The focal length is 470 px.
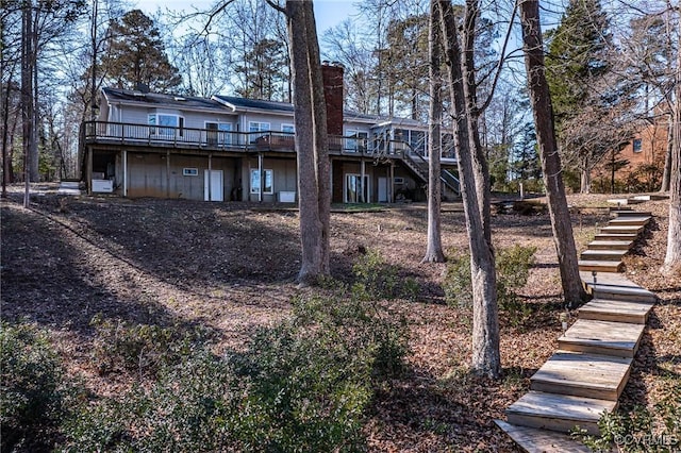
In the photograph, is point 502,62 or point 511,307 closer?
point 502,62

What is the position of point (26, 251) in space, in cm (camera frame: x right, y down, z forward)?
(-700, 56, 1042)

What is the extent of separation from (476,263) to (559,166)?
114 inches

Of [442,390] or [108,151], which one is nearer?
[442,390]

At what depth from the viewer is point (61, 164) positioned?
36.5 metres

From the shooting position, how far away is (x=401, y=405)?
4684 millimetres

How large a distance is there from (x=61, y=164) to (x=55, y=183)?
11.7m

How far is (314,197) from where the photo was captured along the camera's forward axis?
31.1 feet

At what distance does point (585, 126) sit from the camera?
31.3ft

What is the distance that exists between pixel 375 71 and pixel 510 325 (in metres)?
5.57

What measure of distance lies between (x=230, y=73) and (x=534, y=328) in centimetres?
2819

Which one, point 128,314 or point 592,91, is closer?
point 128,314

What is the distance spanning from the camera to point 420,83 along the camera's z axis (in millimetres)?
10156

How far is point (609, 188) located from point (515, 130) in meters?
6.48

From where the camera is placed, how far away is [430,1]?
7.16m

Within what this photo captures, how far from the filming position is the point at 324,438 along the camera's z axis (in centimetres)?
295

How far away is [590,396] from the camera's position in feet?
14.0

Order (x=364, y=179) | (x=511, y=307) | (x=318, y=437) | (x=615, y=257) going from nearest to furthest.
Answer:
(x=318, y=437), (x=511, y=307), (x=615, y=257), (x=364, y=179)

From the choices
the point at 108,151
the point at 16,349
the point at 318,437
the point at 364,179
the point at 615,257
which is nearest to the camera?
the point at 318,437

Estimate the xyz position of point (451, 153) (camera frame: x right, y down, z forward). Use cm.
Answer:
(670, -439, 2820)

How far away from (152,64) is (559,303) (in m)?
30.4

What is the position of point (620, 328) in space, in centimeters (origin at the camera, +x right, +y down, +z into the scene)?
(341, 124, 569)

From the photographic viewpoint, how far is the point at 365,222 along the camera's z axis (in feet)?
50.3
